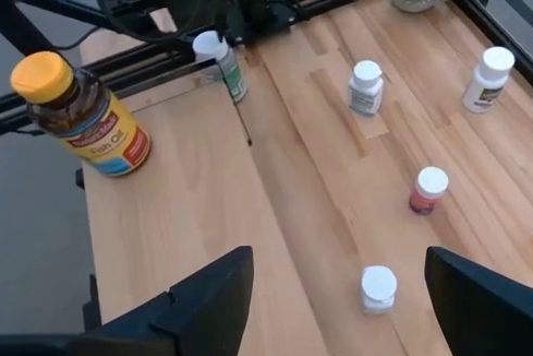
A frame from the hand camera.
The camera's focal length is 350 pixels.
L/R of the amber yellow-capped bottle @ (76, 109) w.r.t. gripper = Left
the yellow cap @ (43, 74) approach depth from the gripper tips = 22.3cm
gripper advance to level with the amber yellow-capped bottle @ (76, 109) = 23.5cm
the yellow cap @ (43, 74) lateral position vs fingertips = 24.2cm to the left
Hand cam up/down from the gripper's centerline for the amber yellow-capped bottle @ (76, 109) = Up
